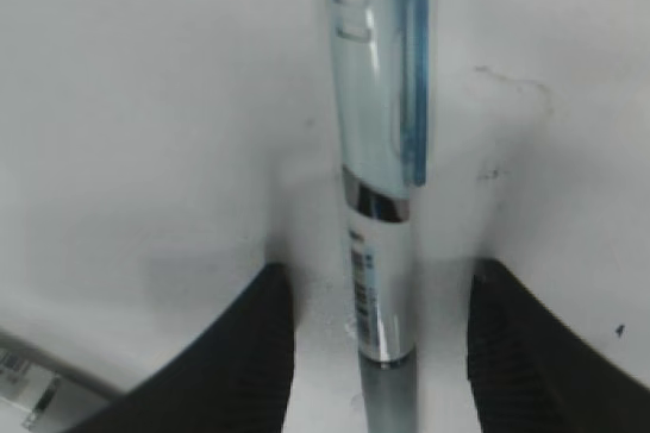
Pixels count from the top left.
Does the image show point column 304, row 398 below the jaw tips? yes
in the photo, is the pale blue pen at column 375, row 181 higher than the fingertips yes
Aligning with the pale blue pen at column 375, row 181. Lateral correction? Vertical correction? left 0.0 cm, then up 2.9 cm
